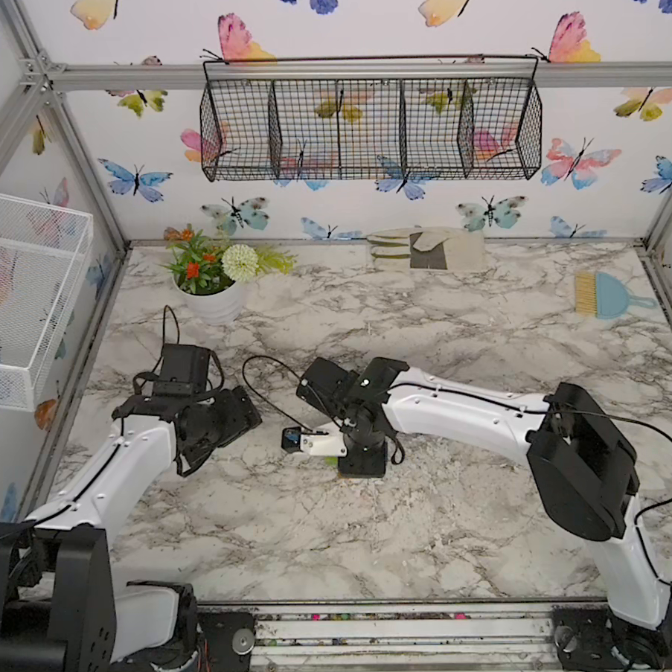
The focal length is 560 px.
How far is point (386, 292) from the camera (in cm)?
115.0
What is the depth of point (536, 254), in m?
1.222
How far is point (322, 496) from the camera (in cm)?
88.6
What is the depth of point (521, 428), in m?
0.533
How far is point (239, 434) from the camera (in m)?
0.798
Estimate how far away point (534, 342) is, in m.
1.076
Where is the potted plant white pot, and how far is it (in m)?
(225, 304), 1.047 m
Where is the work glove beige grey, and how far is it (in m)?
(452, 248), 1.226 m
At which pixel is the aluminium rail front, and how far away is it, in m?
(519, 635), 0.765 m
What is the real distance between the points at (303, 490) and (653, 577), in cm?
49.5
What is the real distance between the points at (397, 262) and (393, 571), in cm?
60.1
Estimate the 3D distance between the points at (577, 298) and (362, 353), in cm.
46.0
